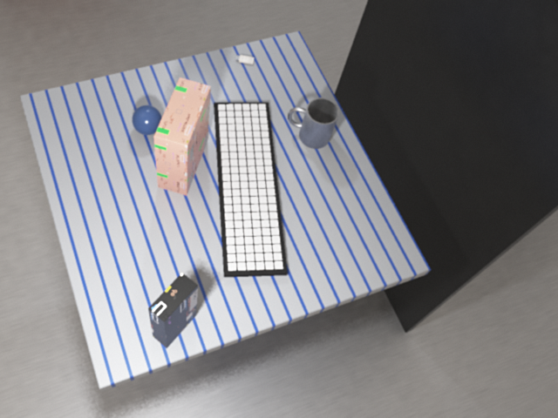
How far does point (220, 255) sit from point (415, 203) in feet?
2.158

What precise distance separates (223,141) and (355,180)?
1.019 feet

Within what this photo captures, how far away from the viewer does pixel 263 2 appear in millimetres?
2535

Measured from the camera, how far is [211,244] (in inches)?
48.72

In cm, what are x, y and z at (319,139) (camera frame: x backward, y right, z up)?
(-135.2, 9.1, 15.6)

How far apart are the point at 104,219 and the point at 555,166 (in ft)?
2.921

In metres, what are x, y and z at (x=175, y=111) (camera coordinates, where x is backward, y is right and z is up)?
(-1.143, -0.200, 0.190)

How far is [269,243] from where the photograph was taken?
1239 mm

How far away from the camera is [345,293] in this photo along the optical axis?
48.45 inches

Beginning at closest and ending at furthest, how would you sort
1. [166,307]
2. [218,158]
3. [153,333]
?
[166,307]
[153,333]
[218,158]

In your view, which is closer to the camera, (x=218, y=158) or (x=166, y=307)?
(x=166, y=307)

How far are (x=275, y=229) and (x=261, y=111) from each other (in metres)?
0.307

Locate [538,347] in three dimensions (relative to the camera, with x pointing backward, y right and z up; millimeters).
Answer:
(-1983, 838, -450)

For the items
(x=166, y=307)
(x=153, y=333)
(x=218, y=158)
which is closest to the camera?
(x=166, y=307)

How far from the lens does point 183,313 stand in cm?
105.0

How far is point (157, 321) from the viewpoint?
100.4cm

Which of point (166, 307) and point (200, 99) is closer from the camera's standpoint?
point (166, 307)

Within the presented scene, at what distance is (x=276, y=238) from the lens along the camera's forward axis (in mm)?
1247

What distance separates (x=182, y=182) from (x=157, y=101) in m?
0.262

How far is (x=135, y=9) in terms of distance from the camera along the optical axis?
242.0cm

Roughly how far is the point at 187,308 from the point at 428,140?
0.781m

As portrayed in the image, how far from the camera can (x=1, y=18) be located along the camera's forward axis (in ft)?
7.553
